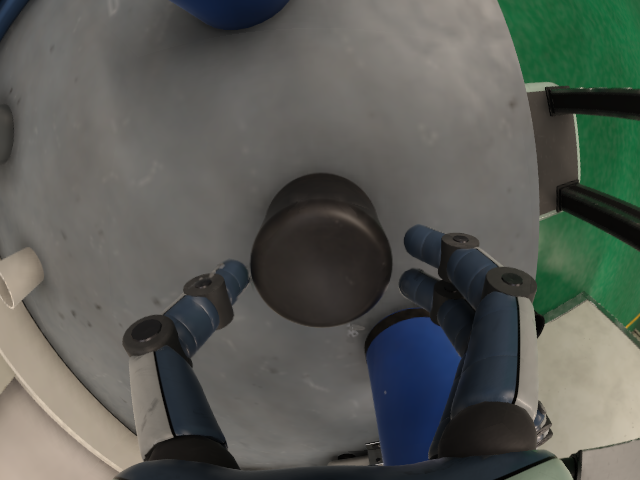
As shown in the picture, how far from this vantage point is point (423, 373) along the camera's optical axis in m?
0.144

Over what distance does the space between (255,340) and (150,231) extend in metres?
0.128

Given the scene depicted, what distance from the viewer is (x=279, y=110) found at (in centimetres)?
15.3

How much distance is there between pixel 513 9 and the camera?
63.8 cm

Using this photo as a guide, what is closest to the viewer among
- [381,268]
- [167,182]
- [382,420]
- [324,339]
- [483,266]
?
[483,266]

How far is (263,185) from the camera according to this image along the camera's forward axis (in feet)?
0.562

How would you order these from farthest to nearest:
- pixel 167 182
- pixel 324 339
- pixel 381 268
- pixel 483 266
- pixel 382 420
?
1. pixel 324 339
2. pixel 167 182
3. pixel 382 420
4. pixel 381 268
5. pixel 483 266

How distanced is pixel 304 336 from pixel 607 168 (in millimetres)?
1855

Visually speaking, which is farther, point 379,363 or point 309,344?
point 309,344

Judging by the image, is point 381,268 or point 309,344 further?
point 309,344

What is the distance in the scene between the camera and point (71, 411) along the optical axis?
0.779ft

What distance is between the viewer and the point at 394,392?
0.477 feet

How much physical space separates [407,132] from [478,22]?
106 mm

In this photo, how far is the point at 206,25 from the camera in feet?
0.419

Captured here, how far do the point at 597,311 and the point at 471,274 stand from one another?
77.52 inches

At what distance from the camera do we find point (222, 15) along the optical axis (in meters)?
0.104

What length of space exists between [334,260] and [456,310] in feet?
0.184

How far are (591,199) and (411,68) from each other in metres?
0.905

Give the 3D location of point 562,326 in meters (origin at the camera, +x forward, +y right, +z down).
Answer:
(1.088, 1.442, 0.514)

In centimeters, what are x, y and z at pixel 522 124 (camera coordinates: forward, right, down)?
(14.9, 15.2, -8.6)

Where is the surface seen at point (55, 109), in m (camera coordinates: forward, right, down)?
(0.138, -0.239, -0.118)

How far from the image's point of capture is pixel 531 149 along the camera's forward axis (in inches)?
6.14
